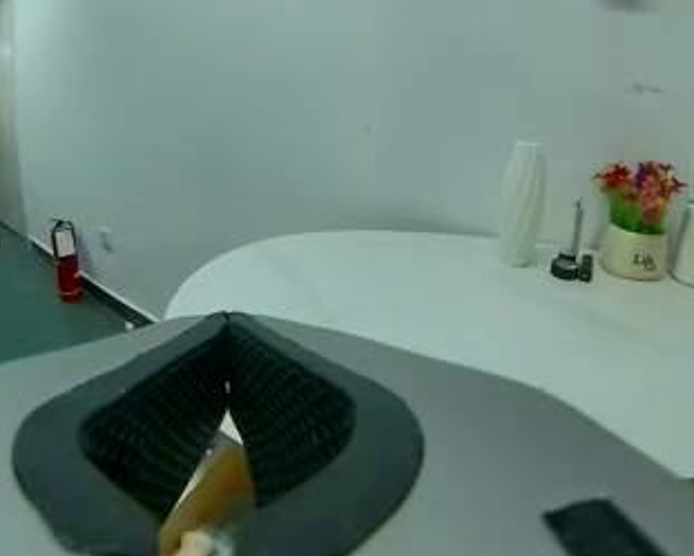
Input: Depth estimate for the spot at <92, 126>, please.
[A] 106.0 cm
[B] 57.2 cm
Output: A
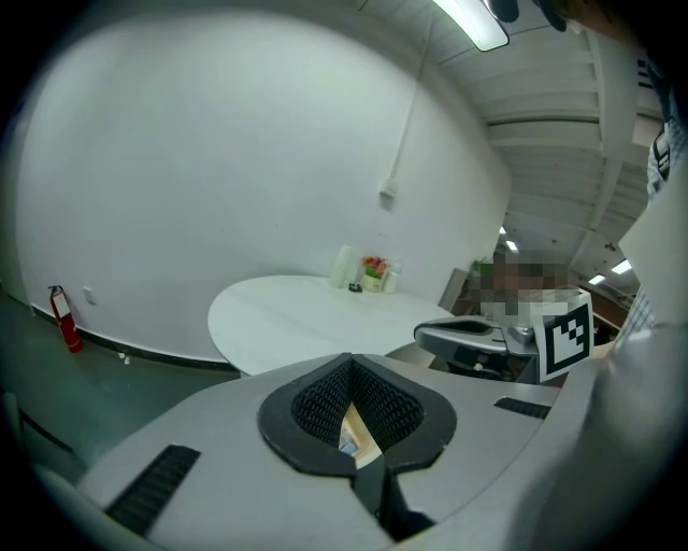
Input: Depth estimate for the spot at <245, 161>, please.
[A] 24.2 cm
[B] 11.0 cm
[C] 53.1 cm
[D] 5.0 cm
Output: C
